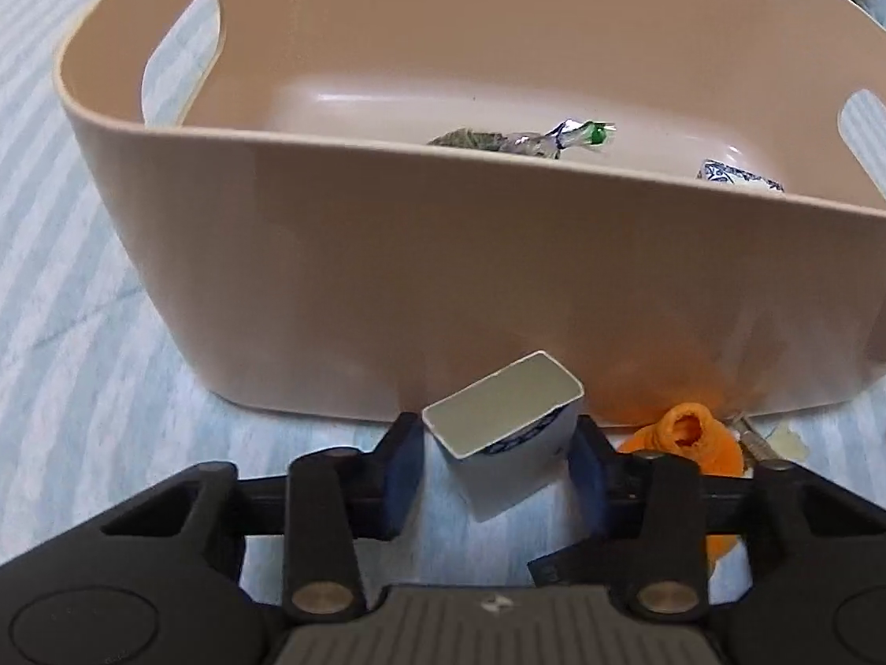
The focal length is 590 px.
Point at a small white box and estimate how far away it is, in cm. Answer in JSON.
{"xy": [506, 430], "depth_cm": 11.9}
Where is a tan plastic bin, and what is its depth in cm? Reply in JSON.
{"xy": [323, 263], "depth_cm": 10.9}
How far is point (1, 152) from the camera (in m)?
0.203
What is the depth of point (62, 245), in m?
0.187
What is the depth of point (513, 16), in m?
0.267
